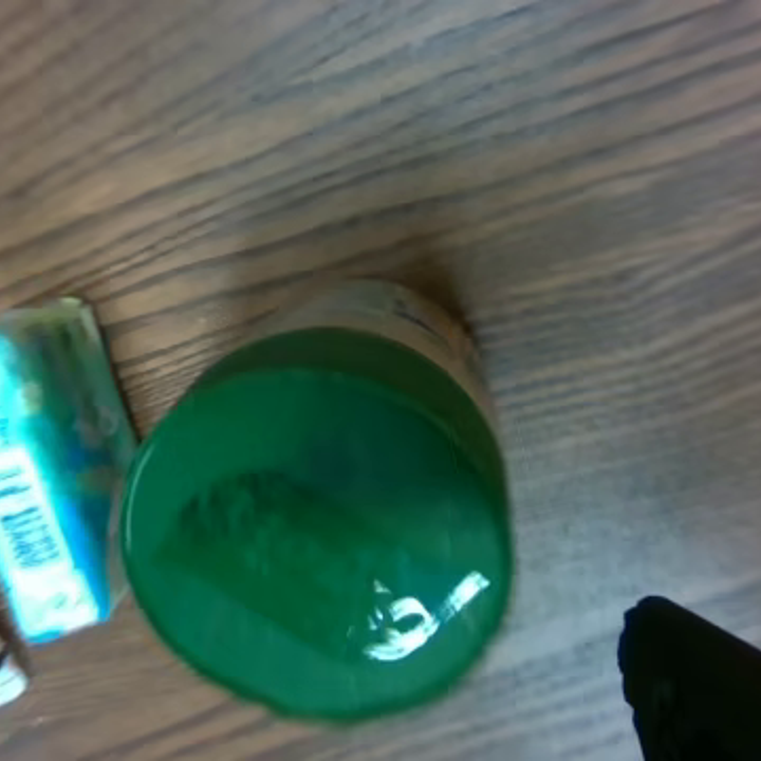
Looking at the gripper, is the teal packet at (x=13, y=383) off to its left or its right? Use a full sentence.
The teal packet at (x=13, y=383) lies to the gripper's left.

